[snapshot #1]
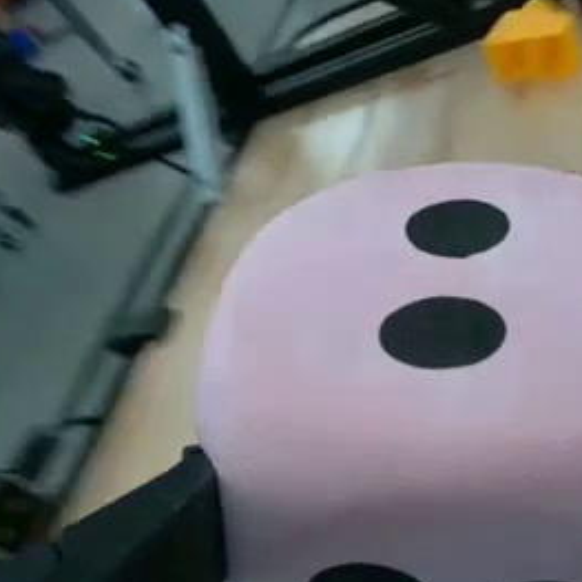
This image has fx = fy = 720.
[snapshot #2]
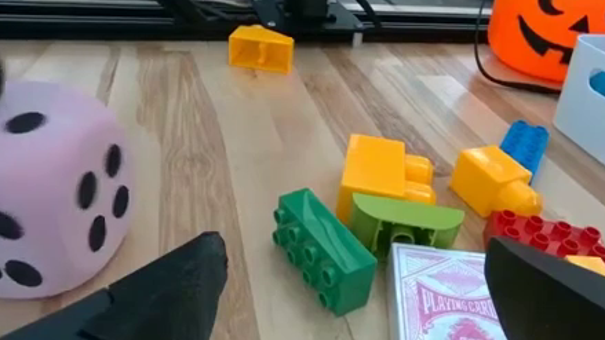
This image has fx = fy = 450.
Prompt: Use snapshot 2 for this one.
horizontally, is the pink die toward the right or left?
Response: left

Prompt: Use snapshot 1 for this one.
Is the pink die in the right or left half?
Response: right

